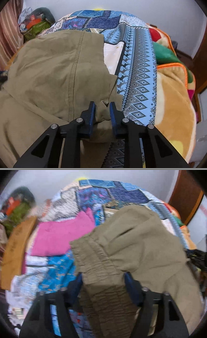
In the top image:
<question>i need the depth for the pant leg near (104, 112)
Round it. Reply in plain English.</question>
<answer>11 cm.</answer>
<question>In this picture, how far from the camera is the pants near (52, 70)? Round it. Reply in plain English.</question>
<answer>It's 12 cm away.</answer>
<question>How far away from the viewer does the bedspread near (137, 70) sit? Round it. Reply in plain English.</question>
<answer>Close to 15 cm.</answer>
